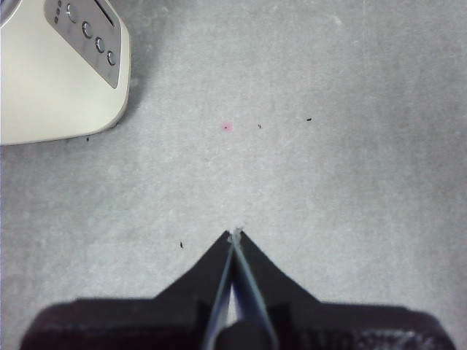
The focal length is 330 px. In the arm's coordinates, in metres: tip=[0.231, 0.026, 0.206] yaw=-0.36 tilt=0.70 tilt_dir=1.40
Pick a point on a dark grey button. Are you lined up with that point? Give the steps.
Dark grey button: at (71, 12)
Where the gripper would land if lowered straight down: (267, 262)
Error right in the picture ~ -0.147 m
Error up in the picture ~ 0.185 m
Picture right, in the arm's axes = (cos(yaw), sin(yaw)) = (cos(-0.36), sin(-0.36)) = (0.936, -0.352)
Picture up, in the arm's axes = (-sin(yaw), cos(yaw)) = (0.352, 0.936)
Move = error right * picture right + error up * picture up = -0.147 * (0.936, -0.352) + 0.185 * (0.352, 0.936) = (-0.072, 0.225) m
New position = tip + move = (0.231, 0.026) + (-0.072, 0.225) = (0.159, 0.251) m
Length of the move = sqrt((-0.072)**2 + 0.225**2) = 0.236 m
Lined up (within 0.02 m)? 0.236 >= 0.02, so no
